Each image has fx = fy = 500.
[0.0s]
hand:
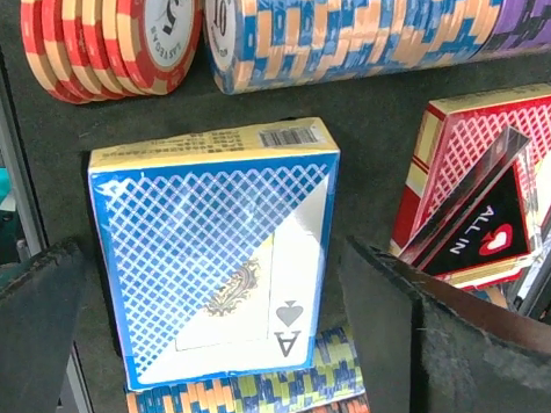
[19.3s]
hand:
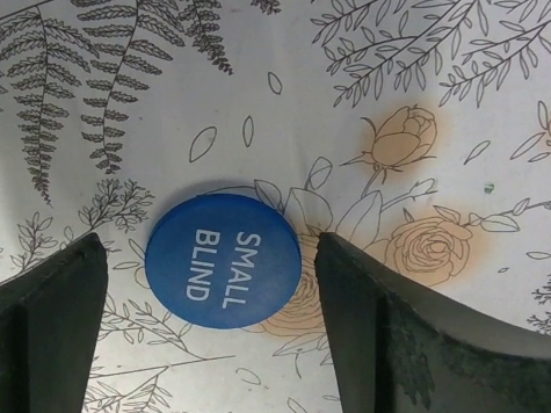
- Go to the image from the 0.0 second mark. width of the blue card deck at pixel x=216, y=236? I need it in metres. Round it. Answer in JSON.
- {"estimate_m": 0.06}
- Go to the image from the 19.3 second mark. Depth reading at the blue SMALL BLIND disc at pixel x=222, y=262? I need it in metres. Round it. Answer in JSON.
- {"estimate_m": 0.15}
